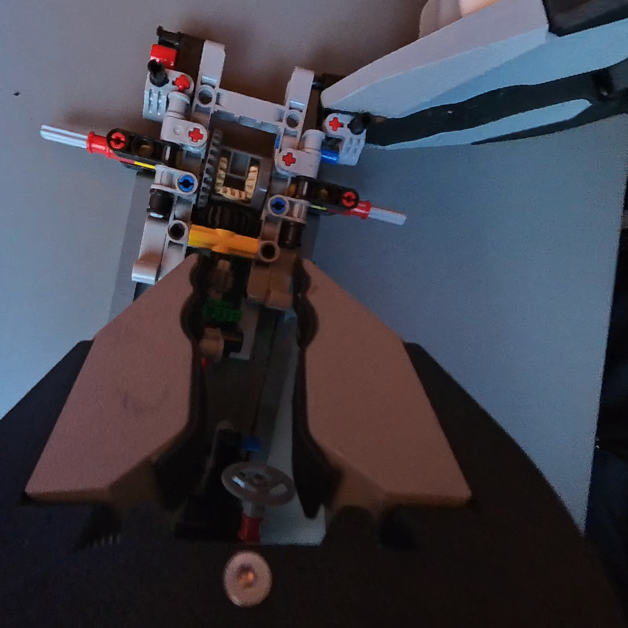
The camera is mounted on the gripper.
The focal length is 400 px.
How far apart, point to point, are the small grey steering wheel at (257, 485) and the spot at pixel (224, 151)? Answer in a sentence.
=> The spot at pixel (224, 151) lies at a distance from the small grey steering wheel at (257, 485) of about 11.2 cm.
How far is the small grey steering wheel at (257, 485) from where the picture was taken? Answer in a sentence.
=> The camera's distance to the small grey steering wheel at (257, 485) comes out to 13.0 cm.
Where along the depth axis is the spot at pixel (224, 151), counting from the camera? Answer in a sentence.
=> The camera's distance to the spot at pixel (224, 151) comes out to 13.4 cm.
